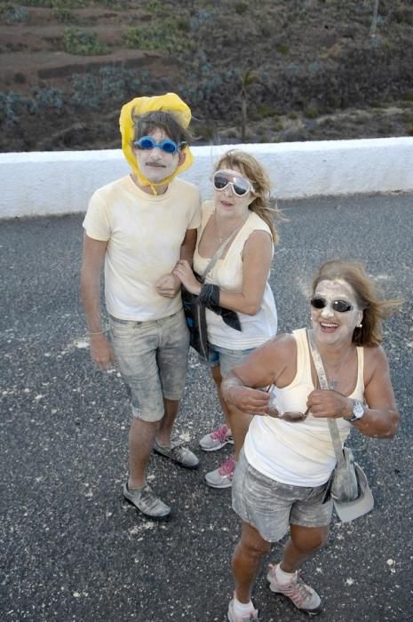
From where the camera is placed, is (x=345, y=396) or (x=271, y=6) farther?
(x=271, y=6)

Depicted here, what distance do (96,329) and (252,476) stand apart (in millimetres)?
987

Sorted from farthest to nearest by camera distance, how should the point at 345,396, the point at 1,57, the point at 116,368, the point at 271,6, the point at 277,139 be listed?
the point at 271,6 → the point at 1,57 → the point at 277,139 → the point at 116,368 → the point at 345,396

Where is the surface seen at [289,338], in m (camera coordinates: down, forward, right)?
(0.10, 2.08, 0.28)

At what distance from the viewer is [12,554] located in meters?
2.80

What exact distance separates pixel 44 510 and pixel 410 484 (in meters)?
1.91

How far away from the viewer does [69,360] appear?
425cm

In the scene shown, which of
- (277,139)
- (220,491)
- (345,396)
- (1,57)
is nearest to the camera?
(345,396)

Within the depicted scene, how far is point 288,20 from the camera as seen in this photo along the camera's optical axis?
29.3 m

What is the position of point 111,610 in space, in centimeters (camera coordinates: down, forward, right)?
(126, 258, -40)

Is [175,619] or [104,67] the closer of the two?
[175,619]

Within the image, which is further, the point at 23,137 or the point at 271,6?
the point at 271,6

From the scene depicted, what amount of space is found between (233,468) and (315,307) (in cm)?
146

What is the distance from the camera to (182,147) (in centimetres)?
262

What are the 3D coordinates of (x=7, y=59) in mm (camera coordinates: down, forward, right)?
(-9795, 23734, -7739)

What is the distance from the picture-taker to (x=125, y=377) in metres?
2.77

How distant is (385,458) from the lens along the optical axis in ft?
11.3

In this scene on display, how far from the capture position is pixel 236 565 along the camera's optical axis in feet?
7.62

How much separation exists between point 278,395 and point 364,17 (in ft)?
108

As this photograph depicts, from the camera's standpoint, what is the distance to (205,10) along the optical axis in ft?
93.5

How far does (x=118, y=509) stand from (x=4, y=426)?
3.18 feet

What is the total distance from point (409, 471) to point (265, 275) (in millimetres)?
1544

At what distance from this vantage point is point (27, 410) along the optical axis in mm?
3729
